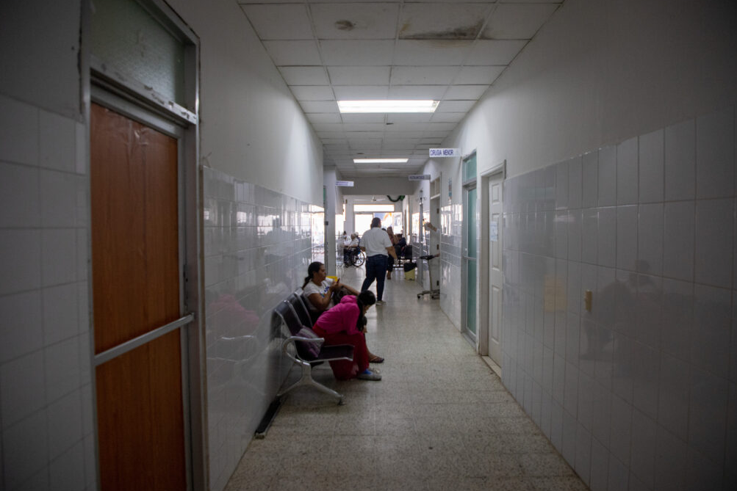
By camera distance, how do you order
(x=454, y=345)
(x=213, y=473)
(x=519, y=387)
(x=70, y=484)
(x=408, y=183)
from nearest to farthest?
(x=70, y=484), (x=213, y=473), (x=519, y=387), (x=454, y=345), (x=408, y=183)

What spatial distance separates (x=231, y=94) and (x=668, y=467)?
290 cm

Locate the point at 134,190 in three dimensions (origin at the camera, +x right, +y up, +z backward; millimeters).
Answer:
(-920, 217, -1653)

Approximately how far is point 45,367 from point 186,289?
105cm

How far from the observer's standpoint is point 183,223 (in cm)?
207

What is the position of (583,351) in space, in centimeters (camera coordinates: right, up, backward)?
(124, -61, -240)

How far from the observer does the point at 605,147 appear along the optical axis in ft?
7.10

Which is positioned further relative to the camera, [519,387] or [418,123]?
[418,123]

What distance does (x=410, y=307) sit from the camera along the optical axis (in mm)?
7739

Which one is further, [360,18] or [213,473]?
[360,18]

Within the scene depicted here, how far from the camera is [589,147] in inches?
92.4

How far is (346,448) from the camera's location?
286 cm

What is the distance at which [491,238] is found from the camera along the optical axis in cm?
464

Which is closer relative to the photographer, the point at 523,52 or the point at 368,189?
the point at 523,52

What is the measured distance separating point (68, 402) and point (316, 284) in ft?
11.3

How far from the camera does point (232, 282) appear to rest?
2523 millimetres

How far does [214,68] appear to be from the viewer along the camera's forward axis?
2320mm

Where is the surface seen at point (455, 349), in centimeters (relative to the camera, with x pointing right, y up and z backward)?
(107, -127, -511)

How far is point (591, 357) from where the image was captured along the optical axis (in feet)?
7.58

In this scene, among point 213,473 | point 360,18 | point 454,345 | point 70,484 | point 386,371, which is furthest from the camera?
point 454,345

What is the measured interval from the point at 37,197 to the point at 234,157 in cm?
162

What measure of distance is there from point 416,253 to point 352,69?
8263 millimetres

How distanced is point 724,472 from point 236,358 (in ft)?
7.82
